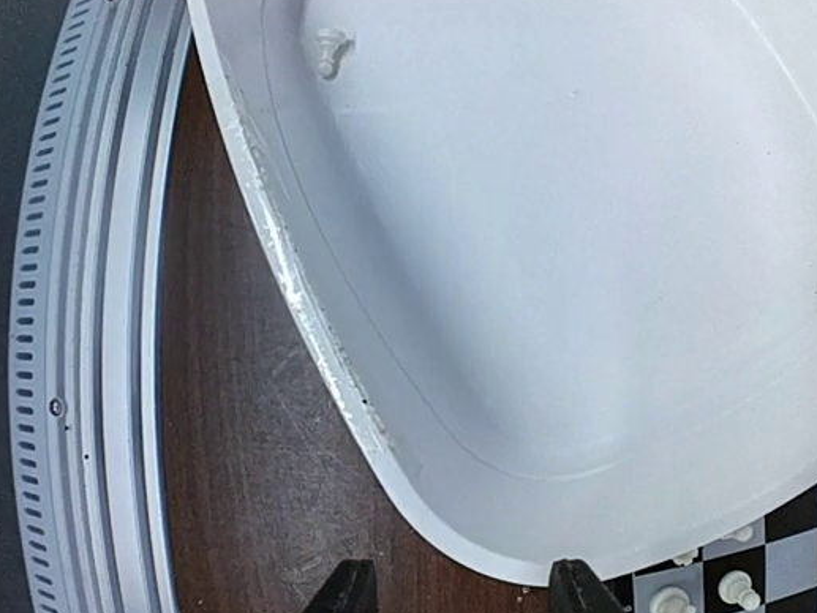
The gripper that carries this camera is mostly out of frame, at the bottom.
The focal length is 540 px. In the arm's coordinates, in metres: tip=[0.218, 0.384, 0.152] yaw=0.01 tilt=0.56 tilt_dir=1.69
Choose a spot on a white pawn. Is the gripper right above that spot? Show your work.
White pawn: pixel (738, 591)
Spot straight below the gripper: (479, 501)
Offset right in the image ≈ 0.112 m
Offset up in the image ≈ -0.059 m
Image right, in the arm's axes = (cos(yaw), sin(yaw)) = (cos(0.01), sin(0.01)) = (1.000, 0.010)
Image up, in the arm's axes = (-sin(yaw), cos(yaw)) = (-0.010, 1.000)
Move = offset right · image right + offset up · image up = 0.112 · (1.000, 0.010) + (-0.059) · (-0.010, 1.000) = (0.113, -0.058) m
New position = tip + move = (0.218, 0.384) + (0.113, -0.058) = (0.331, 0.326) m
Length of the move = √(0.113² + (-0.058)²) = 0.127 m
Lined up (within 0.02 m)? 0.127 ≥ 0.02, so no
